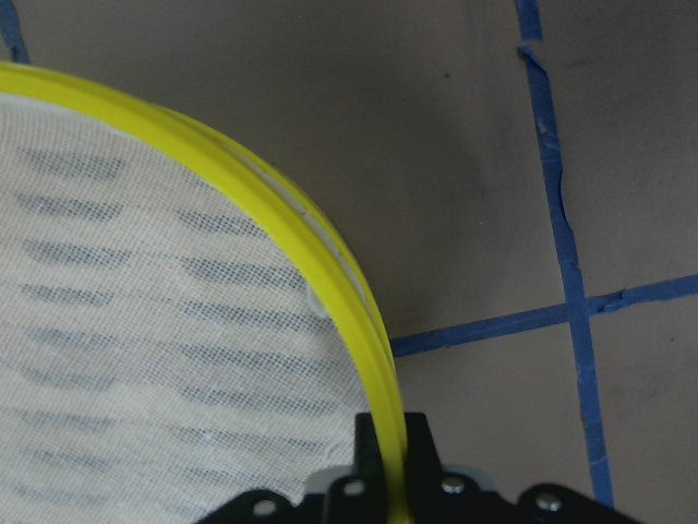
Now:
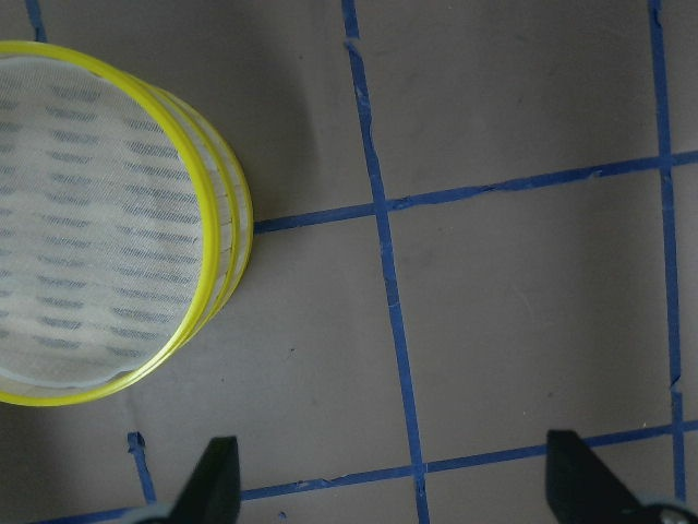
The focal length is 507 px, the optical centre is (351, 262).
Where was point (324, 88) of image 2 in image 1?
[486, 125]
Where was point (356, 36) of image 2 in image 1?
[536, 37]
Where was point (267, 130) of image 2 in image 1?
[394, 197]
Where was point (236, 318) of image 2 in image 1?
hidden
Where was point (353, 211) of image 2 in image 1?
[534, 318]
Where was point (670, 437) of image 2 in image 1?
out of view
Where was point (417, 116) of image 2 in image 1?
[636, 162]
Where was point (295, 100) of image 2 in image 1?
[438, 147]
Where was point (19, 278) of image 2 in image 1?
out of view
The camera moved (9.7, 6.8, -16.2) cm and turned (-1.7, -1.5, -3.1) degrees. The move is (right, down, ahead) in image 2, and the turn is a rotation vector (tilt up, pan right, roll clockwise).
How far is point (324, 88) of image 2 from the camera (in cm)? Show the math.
Match in image 1: (486, 125)
Lens distortion: small
Without the rotation = (486, 125) rotated by (1.7, 1.5, 3.1) degrees = (509, 116)
Disparity in x = 509 − 324 = 185 px
Pixels from centre = 509 − 351 = 158 px
Depth = (focal length × move right − pixels from centre × move ahead) ÷ disparity = (507 × 9.7 − 158 × (-16.2)) ÷ 185 = (4917.9 − (-2559.6)) ÷ 185 = 7477.5 ÷ 185 = 40.4 cm
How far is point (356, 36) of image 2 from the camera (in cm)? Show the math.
Match in image 1: (536, 37)
Lens distortion: small
Without the rotation = (536, 37) rotated by (1.7, 1.5, 3.1) degrees = (566, 27)
Disparity in x = 566 − 356 = 210 px
Pixels from centre = 566 − 351 = 215 px
Depth = (focal length × move right − pixels from centre × move ahead) ÷ disparity = (507 × 9.7 − 215 × (-16.2)) ÷ 210 = (4917.9 − (-3483)) ÷ 210 = 8400.9 ÷ 210 = 40.0 cm
